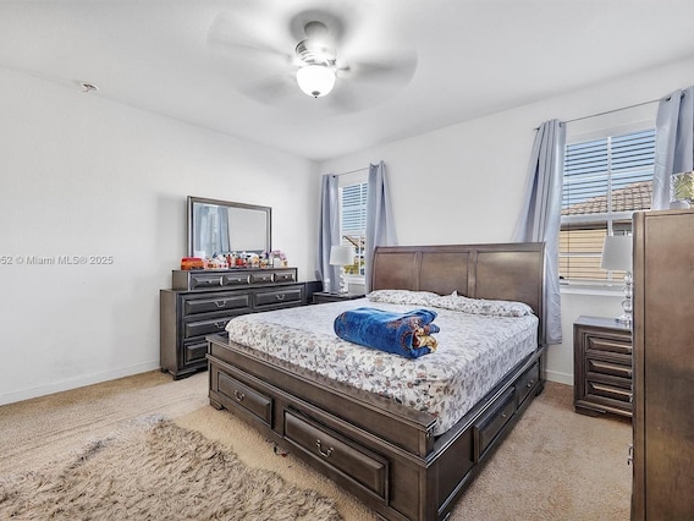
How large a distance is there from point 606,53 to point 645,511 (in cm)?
309

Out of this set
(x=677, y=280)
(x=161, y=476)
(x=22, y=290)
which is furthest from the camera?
(x=22, y=290)

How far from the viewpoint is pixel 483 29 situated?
2342 millimetres

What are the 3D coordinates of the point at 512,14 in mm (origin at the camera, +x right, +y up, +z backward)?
(1100, 1635, -2189)

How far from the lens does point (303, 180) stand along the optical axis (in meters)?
5.51

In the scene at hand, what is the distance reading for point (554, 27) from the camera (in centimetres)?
233

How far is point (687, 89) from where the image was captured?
2.65 metres

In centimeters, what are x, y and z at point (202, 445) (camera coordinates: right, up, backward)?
(-97, -124, -222)

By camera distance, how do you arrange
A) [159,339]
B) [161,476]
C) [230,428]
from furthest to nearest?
[159,339], [230,428], [161,476]

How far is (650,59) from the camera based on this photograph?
107 inches

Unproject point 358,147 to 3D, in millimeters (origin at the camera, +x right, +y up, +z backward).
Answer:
(177, 1713, -4996)

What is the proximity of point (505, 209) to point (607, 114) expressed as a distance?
47.6 inches

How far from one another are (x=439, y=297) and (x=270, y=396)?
2.04 meters

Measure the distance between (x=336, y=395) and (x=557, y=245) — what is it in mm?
2765

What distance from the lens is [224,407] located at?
2750 mm

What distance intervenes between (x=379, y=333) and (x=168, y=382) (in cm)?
274

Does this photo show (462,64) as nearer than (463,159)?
Yes

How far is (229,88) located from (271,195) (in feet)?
6.33

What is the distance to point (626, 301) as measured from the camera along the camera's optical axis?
2791 mm

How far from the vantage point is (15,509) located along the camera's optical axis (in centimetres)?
168

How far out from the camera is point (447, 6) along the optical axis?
211 centimetres

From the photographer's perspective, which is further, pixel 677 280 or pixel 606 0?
pixel 606 0
